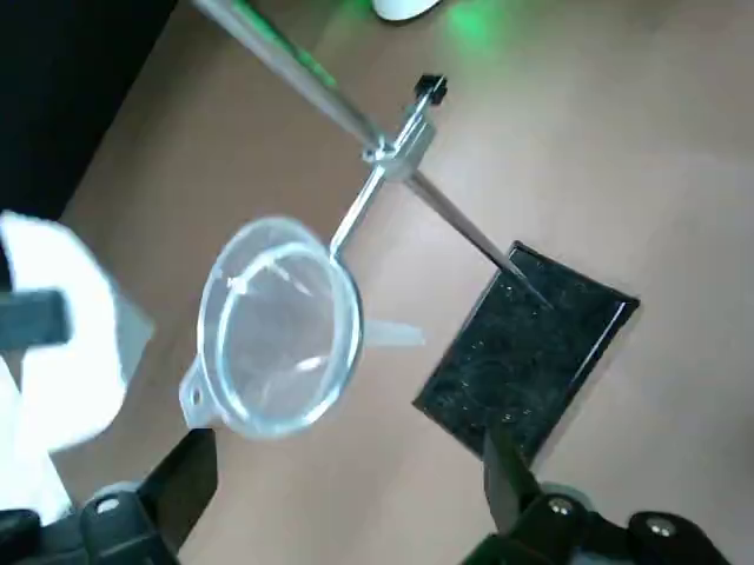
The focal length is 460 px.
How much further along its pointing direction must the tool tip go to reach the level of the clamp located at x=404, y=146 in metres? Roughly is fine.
0.04m.
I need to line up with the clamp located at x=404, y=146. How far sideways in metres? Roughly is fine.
Right 0.02m.
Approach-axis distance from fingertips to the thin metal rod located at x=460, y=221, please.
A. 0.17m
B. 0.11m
B.
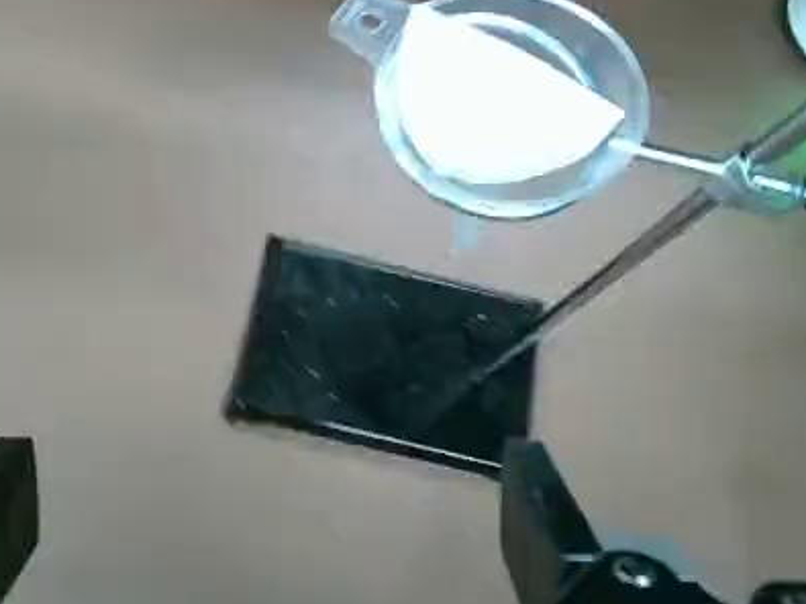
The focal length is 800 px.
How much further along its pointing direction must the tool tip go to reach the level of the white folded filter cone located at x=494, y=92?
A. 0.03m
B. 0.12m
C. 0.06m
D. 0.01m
B.
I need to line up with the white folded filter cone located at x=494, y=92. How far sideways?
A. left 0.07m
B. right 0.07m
B.
